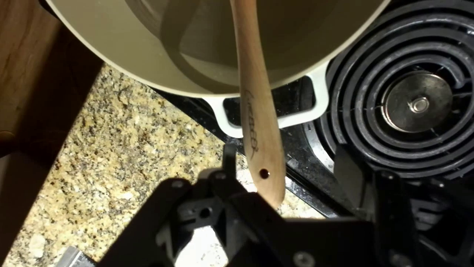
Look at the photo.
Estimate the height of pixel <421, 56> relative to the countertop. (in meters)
0.064 m.
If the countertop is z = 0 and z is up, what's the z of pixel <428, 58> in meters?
0.064 m.
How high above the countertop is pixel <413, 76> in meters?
0.064 m.
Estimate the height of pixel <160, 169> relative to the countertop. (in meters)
0.000 m.
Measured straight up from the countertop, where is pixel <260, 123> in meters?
0.205 m.
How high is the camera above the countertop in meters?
0.352 m.
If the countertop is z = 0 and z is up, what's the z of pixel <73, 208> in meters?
0.000 m.
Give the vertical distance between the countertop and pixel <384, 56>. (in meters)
0.064 m.
